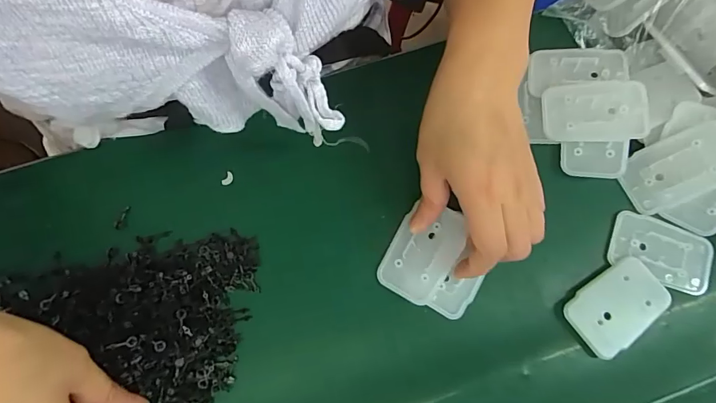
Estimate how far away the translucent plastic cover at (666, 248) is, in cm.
29.5
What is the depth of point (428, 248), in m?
0.289
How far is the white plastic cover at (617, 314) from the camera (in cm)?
28.4
